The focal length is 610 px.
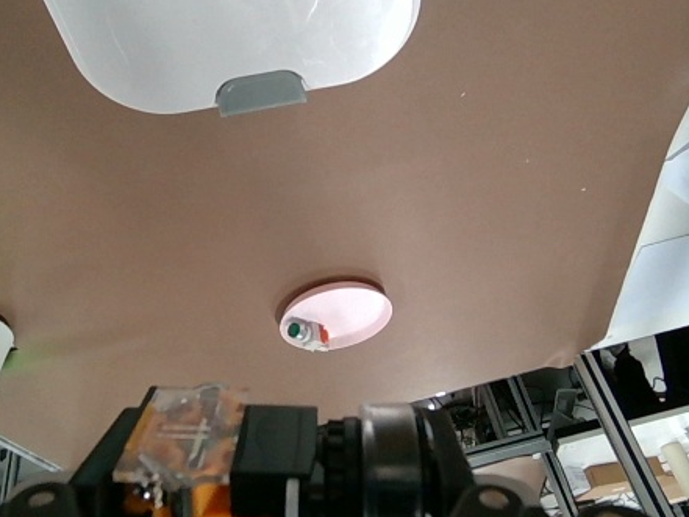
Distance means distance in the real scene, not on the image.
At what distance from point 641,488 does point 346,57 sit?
112.3 cm

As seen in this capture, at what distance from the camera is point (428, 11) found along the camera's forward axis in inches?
22.90

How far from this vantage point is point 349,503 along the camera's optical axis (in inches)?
4.95

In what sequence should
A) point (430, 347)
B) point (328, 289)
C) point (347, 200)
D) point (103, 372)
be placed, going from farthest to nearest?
point (430, 347), point (103, 372), point (328, 289), point (347, 200)

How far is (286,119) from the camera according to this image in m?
0.655

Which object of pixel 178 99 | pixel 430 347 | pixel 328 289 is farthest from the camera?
pixel 430 347

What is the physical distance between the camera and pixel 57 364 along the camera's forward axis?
965 mm

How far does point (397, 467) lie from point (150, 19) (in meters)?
0.335

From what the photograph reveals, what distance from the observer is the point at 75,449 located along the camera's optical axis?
1231 mm

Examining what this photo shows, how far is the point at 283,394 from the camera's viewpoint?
1.218 metres

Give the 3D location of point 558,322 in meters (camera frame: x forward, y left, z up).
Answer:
(1.200, -0.415, -0.123)

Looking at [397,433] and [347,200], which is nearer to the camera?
[397,433]

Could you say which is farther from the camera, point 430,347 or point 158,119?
point 430,347

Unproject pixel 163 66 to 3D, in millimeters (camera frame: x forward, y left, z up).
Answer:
(395, 122, 129)

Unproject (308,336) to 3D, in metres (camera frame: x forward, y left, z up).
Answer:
(0.993, 0.059, -0.126)

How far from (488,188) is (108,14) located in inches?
22.72

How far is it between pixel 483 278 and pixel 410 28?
0.644 meters

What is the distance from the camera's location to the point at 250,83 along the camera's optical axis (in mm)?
418

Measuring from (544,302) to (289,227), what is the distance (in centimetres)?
55.4

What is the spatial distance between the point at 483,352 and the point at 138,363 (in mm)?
664

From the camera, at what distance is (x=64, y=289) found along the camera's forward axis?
81.4 centimetres

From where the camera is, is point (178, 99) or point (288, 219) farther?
point (288, 219)

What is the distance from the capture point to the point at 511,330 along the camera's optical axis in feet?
3.888
